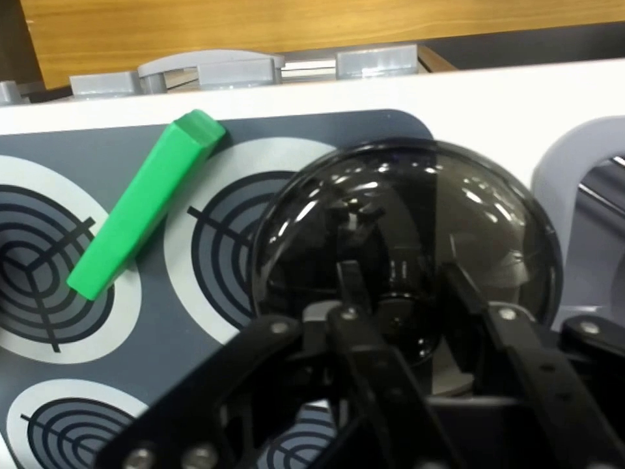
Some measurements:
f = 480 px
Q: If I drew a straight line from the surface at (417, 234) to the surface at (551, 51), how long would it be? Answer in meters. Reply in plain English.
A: The estimated distance from the surface at (551, 51) to the surface at (417, 234) is 0.501 m.
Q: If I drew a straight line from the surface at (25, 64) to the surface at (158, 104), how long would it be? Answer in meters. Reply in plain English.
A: The estimated distance from the surface at (158, 104) to the surface at (25, 64) is 0.937 m.
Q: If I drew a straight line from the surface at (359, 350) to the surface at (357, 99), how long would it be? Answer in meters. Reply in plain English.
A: The estimated distance from the surface at (357, 99) to the surface at (359, 350) is 0.110 m.
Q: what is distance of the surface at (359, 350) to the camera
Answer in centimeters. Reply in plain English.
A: The estimated depth of the surface at (359, 350) from the camera is 10.3 cm.
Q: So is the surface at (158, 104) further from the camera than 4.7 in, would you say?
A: yes
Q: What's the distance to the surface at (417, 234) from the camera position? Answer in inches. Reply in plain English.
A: Looking through the camera, the surface at (417, 234) is about 7.0 in away.
